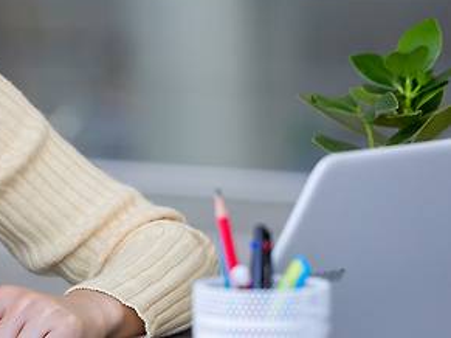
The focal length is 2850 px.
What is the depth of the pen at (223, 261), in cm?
196.9
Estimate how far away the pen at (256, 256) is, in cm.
196.1
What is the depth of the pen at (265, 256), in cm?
196.2
